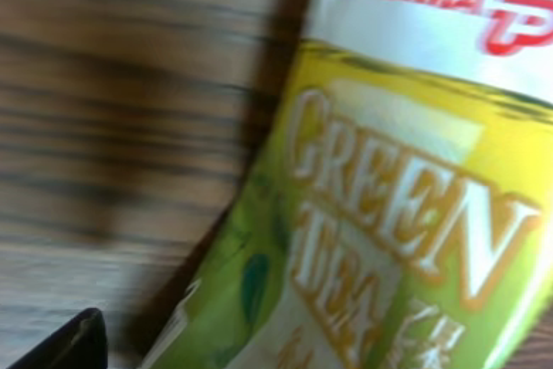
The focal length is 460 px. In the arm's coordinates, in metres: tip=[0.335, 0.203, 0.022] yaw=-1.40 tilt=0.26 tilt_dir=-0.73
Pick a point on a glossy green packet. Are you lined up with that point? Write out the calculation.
Glossy green packet: at (479, 95)
Spot straight below the gripper: (227, 335)
Error right in the image ~ 0.030 m
Error up in the image ~ 0.052 m
Image right, in the arm's axes = (cos(yaw), sin(yaw)) = (cos(-1.40), sin(-1.40)) = (0.170, -0.985)
Image up, in the arm's axes = (-sin(yaw), cos(yaw)) = (0.985, 0.170)
Move = error right * image right + error up * image up = 0.030 * (0.170, -0.985) + 0.052 * (0.985, 0.170) = (0.056, -0.021) m
Target = tip + move = (0.335, 0.203) + (0.056, -0.021) = (0.391, 0.182) m
Distance to move = sqrt(0.056**2 + (-0.021)**2) = 0.060 m
Lined up (within 0.02 m)? 0.060 >= 0.02, so no
